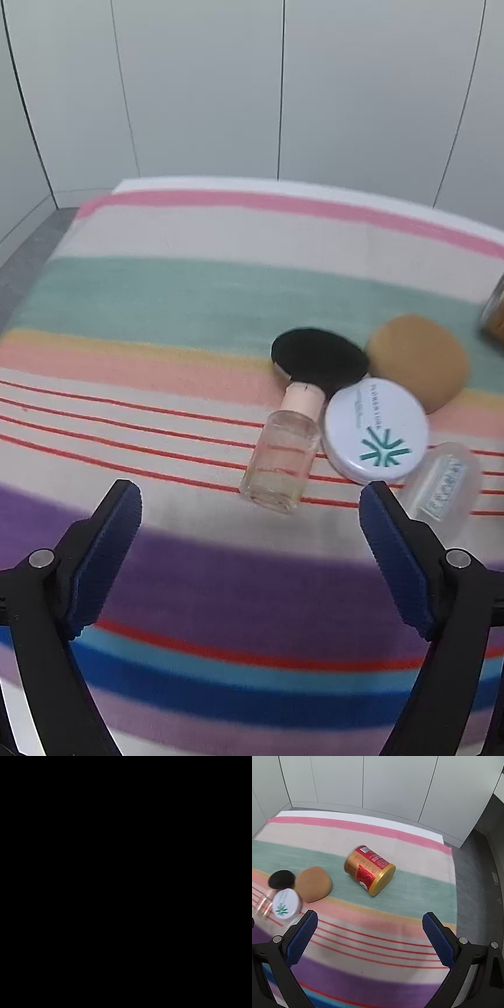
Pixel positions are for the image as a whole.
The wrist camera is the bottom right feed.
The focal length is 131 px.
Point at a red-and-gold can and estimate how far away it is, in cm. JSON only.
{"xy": [370, 869], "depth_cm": 18.1}
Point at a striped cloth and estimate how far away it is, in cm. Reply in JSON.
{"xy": [347, 977], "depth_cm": 14.7}
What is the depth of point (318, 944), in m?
0.170
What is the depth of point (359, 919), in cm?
19.5
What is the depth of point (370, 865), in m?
0.183
